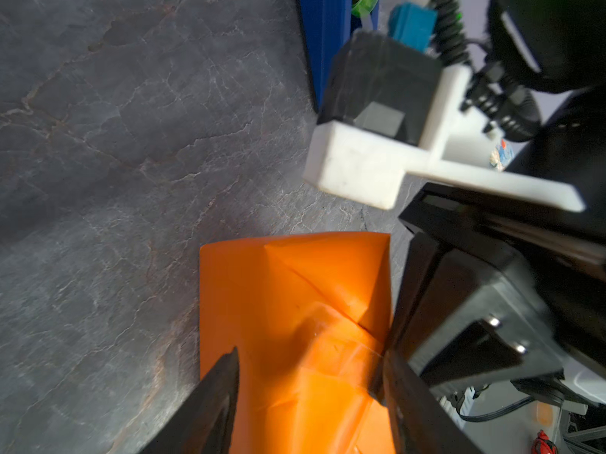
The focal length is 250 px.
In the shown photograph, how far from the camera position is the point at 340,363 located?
0.378 ft

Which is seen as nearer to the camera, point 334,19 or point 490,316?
point 490,316

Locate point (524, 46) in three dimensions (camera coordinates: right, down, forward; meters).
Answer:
(0.094, -0.072, 0.106)

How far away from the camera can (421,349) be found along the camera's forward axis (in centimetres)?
11.0

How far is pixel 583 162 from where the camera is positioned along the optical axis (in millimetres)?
94

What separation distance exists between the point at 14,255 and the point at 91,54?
5.23 inches

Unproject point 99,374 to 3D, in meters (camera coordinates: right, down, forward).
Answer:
(-0.136, 0.092, 0.173)

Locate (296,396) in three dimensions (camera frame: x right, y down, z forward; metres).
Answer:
(-0.002, 0.066, 0.108)

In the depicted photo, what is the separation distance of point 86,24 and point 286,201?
191 millimetres

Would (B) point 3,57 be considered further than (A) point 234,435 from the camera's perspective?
Yes

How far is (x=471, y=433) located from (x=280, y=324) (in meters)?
0.53

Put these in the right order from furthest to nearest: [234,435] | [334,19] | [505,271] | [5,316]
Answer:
1. [334,19]
2. [5,316]
3. [234,435]
4. [505,271]

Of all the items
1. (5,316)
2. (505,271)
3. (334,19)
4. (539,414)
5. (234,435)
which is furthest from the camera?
(539,414)

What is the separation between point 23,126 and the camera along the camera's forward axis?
0.16 meters

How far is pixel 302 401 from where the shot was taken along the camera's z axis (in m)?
0.11

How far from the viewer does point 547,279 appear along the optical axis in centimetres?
9.5

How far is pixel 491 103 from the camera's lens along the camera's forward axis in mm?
94

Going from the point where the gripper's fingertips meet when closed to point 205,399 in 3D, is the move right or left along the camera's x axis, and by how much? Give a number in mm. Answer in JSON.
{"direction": "left", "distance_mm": 27}

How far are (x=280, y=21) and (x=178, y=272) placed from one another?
25.4cm

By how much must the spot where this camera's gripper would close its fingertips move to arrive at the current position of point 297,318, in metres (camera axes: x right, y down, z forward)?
(-0.003, -0.014, 0.014)

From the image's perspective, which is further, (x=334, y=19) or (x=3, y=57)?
(x=334, y=19)

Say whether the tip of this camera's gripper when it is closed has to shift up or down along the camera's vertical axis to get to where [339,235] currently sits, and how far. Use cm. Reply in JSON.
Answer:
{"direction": "up", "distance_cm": 4.6}

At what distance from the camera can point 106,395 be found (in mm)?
175

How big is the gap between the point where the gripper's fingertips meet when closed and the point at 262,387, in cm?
2.7

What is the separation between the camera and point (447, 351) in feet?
0.42

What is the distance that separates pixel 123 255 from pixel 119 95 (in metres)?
0.11

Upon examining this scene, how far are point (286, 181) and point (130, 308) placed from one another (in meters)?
0.16
